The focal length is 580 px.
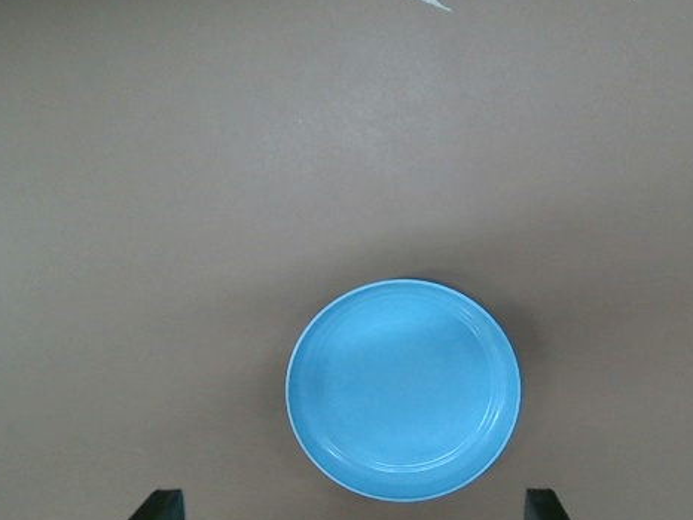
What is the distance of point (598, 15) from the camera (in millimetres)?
450

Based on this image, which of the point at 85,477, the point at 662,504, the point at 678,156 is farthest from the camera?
the point at 85,477

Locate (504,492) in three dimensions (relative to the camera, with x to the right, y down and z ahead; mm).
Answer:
(145, 213, 507)

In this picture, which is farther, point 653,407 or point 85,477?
point 85,477

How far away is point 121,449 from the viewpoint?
1.752ft

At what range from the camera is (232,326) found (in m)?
0.510

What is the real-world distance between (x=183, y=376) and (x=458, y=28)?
37.6 centimetres

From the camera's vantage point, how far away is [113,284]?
514 millimetres

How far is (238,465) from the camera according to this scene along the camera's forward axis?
0.526 metres

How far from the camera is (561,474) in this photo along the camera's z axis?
1.643ft

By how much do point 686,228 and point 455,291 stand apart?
0.204 meters

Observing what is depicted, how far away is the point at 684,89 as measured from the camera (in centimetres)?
45.1

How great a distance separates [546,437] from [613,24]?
0.353 metres

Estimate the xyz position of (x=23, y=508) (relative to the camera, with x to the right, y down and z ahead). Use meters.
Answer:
(-0.301, 0.233, 0.550)

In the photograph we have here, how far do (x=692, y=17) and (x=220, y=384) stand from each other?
49.8 cm

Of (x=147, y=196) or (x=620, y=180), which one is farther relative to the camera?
(x=147, y=196)

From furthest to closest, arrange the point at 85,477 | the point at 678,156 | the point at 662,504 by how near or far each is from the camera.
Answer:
1. the point at 85,477
2. the point at 662,504
3. the point at 678,156

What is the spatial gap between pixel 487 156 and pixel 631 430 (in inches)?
10.86

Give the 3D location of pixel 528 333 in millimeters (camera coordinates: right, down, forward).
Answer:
(158, 64, 487)

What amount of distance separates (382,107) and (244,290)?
193mm

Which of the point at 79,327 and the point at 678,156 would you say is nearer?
the point at 678,156

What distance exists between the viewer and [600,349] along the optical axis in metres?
0.483

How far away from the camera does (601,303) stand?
47.8cm
